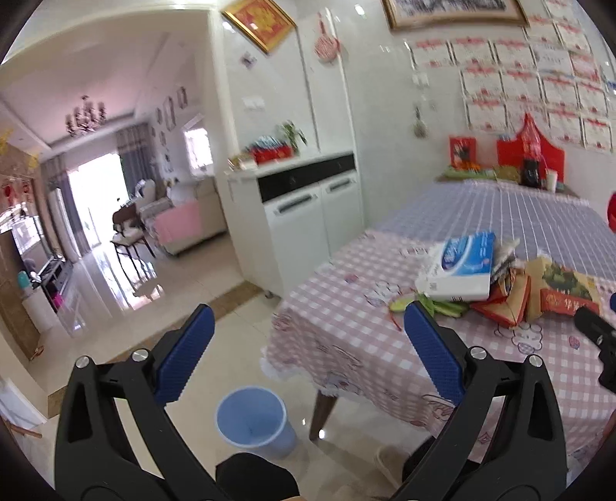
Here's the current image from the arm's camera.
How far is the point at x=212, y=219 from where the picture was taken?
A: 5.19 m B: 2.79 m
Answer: B
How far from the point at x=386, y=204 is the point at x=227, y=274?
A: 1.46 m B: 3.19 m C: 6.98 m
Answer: A
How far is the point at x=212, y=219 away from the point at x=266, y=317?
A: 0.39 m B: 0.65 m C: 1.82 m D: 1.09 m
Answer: C
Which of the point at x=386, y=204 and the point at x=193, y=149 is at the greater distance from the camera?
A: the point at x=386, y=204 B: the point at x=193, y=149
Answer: B
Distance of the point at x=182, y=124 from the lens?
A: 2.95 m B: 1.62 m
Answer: A
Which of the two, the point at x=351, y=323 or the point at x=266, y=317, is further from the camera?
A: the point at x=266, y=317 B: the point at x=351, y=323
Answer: A
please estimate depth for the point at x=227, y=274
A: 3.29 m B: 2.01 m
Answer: B
